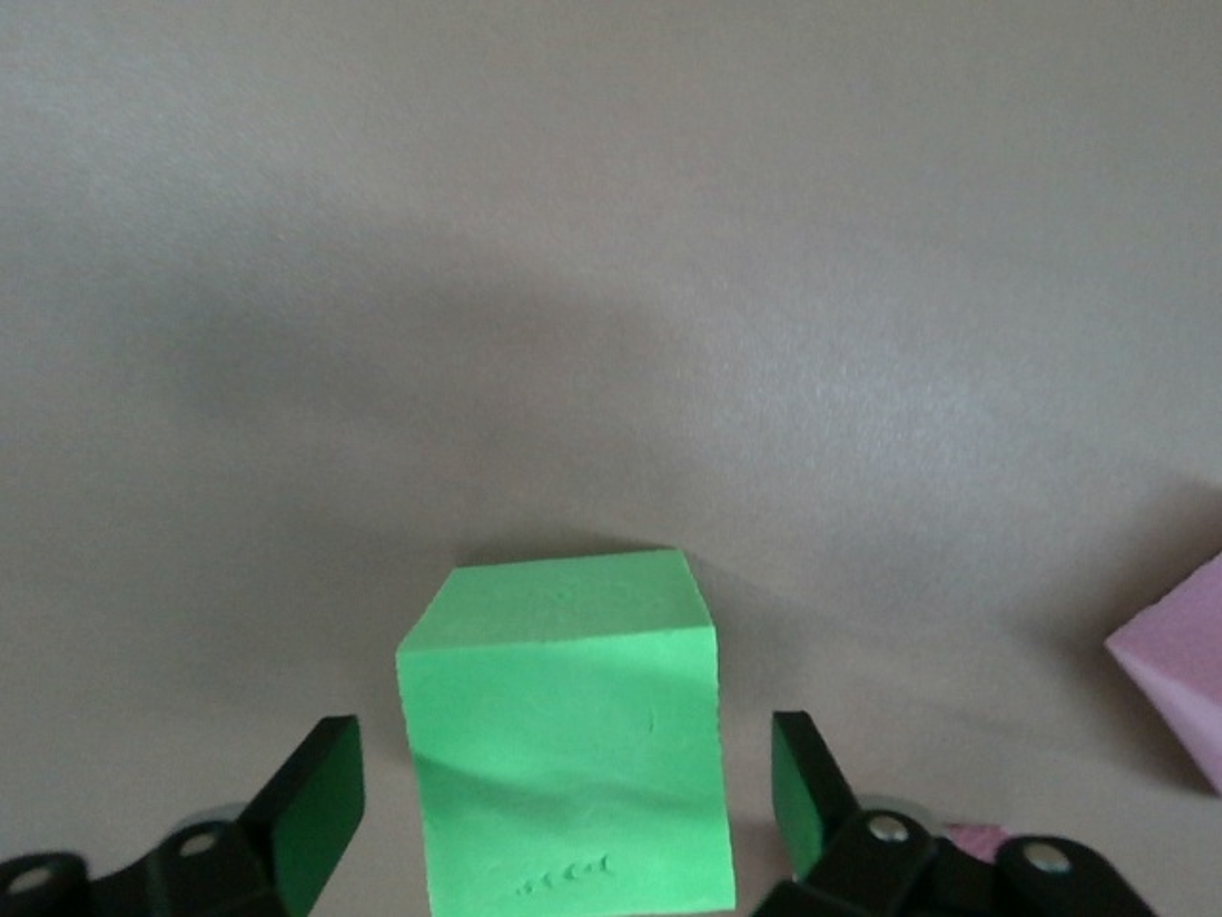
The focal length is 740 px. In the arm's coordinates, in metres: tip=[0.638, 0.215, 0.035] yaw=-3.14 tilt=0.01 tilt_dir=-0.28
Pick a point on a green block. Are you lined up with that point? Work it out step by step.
Green block: at (558, 679)
Spot straight below the gripper: (566, 730)
Error right in the picture ≈ 0.000 m
Error up in the picture ≈ 0.021 m
Picture right, in the arm's axes = (cos(yaw), sin(yaw)) = (cos(-3.14), sin(-3.14)) = (-1.000, -0.002)
Picture up, in the arm's axes = (-sin(yaw), cos(yaw)) = (0.002, -1.000)
Move = error right × picture right + error up × picture up = 0.000 × (-1.000, -0.002) + 0.021 × (0.002, -1.000) = (0.000, -0.021) m
Goal = tip + move = (0.638, 0.215) + (0.000, -0.021) = (0.638, 0.194) m
Distance to move = √(0.000² + (-0.021)²) = 0.021 m
Lined up (within 0.02 m)? 0.021 ≥ 0.02, so no
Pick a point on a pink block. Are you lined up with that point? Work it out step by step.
Pink block: at (1169, 648)
Spot straight below the gripper: (566, 730)
Error right in the picture ≈ 0.152 m
Error up in the picture ≈ 0.008 m
Picture right, in the arm's axes = (cos(yaw), sin(yaw)) = (cos(-3.14), sin(-3.14)) = (-1.000, -0.002)
Picture up, in the arm's axes = (-sin(yaw), cos(yaw)) = (0.002, -1.000)
Move = error right × picture right + error up × picture up = 0.152 × (-1.000, -0.002) + 0.008 × (0.002, -1.000) = (-0.152, -0.008) m
Goal = tip + move = (0.638, 0.215) + (-0.152, -0.008) = (0.486, 0.207) m
Distance to move = √((-0.152)² + (-0.008)²) = 0.152 m
Lined up (within 0.02 m)? 0.152 ≥ 0.02, so no
